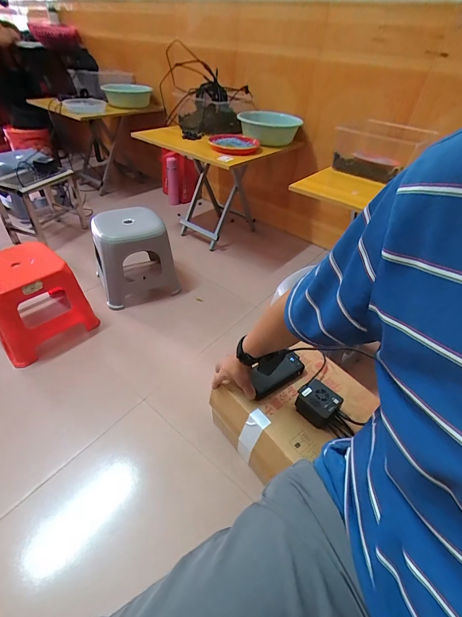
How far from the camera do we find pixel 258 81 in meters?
1.151

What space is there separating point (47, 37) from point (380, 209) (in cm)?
193.7

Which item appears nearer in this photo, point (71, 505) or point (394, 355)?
point (394, 355)

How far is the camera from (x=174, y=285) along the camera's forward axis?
4.043ft

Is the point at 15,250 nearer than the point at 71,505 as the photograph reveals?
No

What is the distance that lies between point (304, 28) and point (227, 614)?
4.762ft

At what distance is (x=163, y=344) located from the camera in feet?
3.474

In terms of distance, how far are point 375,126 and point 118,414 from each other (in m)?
1.294

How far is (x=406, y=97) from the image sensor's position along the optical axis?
105.9cm

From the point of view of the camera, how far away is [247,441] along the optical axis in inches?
27.28

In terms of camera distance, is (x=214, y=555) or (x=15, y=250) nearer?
(x=214, y=555)

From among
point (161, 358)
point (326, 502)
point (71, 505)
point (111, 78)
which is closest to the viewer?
point (326, 502)

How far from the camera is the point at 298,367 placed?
2.435 ft

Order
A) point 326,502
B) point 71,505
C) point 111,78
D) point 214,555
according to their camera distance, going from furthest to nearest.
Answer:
point 111,78, point 71,505, point 326,502, point 214,555

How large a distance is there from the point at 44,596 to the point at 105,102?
1747mm

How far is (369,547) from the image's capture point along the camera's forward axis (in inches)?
10.85

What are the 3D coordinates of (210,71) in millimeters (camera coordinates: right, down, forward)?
(-80, -934, 1190)

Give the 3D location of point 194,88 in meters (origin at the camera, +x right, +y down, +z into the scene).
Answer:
(-0.148, -0.887, 1.217)

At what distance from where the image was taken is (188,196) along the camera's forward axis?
179.8 centimetres

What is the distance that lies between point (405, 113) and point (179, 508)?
1.461 m

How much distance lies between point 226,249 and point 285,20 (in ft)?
2.759

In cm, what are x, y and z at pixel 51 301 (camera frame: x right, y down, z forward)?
(-68.4, -2.8, 114.7)

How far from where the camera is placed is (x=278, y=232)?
5.057 feet
